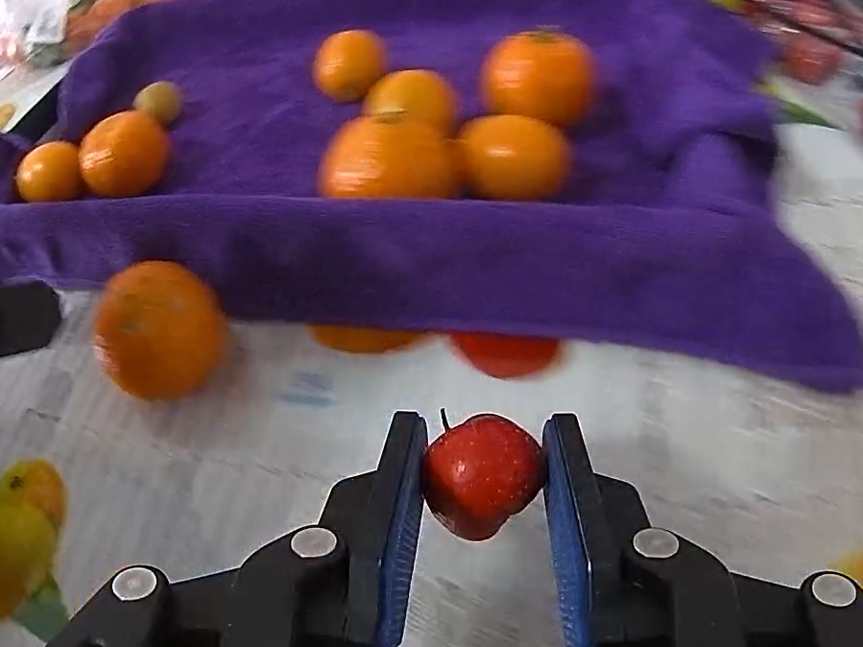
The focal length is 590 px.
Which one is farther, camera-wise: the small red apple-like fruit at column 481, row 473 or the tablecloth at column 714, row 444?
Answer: tablecloth
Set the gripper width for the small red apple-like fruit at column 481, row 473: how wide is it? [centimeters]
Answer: 2.4
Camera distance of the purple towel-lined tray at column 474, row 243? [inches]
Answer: 6.1
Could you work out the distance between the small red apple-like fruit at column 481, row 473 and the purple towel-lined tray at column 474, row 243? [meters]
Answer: 0.068
